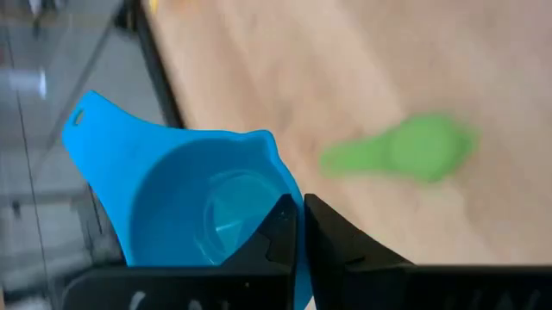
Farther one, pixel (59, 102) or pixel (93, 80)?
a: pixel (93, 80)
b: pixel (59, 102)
b: pixel (59, 102)
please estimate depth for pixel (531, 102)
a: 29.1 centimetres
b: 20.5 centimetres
b: 20.5 centimetres
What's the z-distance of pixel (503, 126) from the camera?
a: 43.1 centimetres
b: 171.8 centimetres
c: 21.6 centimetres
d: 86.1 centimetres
c: 21.6 centimetres
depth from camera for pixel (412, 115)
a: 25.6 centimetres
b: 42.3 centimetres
a: 25.6 centimetres
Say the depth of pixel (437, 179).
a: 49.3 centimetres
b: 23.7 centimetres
b: 23.7 centimetres
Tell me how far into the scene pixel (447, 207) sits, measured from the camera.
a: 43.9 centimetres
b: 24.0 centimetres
b: 24.0 centimetres
